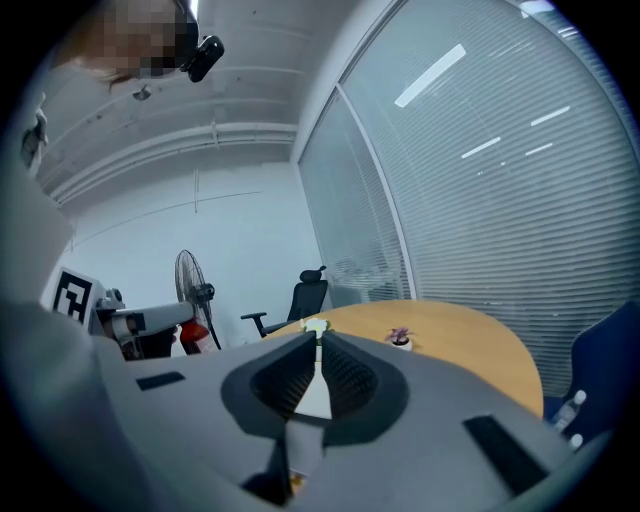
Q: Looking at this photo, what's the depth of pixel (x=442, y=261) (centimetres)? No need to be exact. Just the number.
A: 60
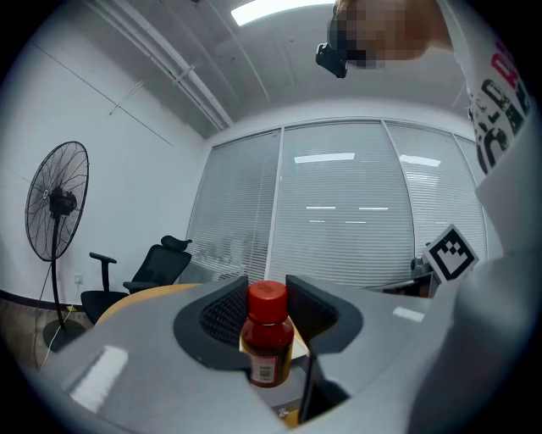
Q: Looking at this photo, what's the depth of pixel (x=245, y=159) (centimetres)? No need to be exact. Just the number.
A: 139
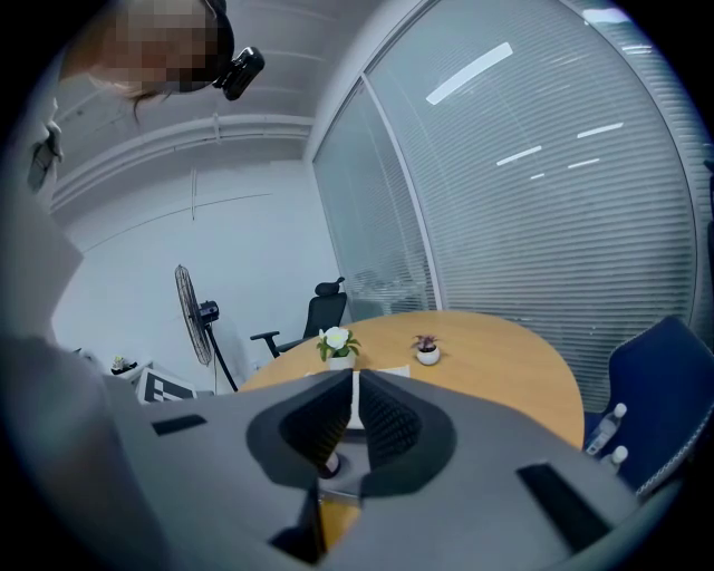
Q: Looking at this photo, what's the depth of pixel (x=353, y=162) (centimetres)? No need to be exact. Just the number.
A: 112
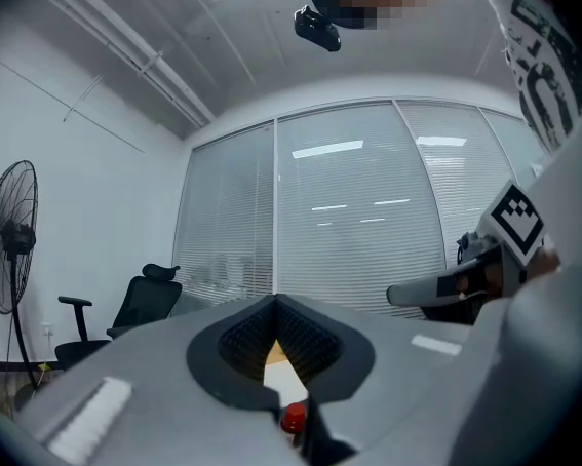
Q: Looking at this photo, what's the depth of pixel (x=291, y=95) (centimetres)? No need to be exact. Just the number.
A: 129
